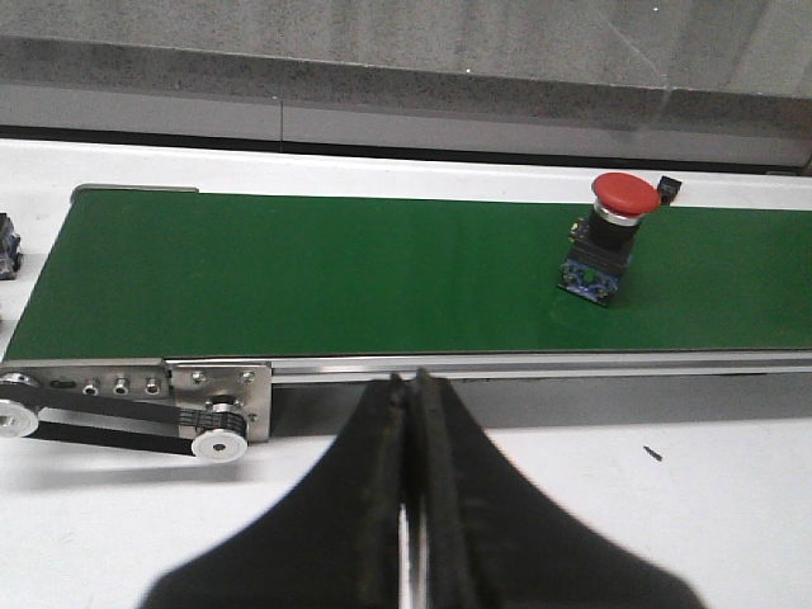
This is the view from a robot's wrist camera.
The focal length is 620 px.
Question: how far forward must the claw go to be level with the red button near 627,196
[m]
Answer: Around 0.271 m.

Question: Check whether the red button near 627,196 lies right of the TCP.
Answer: Yes.

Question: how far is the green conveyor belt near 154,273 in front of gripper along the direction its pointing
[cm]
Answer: Around 24.9 cm.

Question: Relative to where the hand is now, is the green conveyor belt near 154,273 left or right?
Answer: Left.

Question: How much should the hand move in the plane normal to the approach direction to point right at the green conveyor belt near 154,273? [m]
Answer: 0.144 m to the left and 0.054 m down.

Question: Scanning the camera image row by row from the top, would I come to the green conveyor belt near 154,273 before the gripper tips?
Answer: Yes.

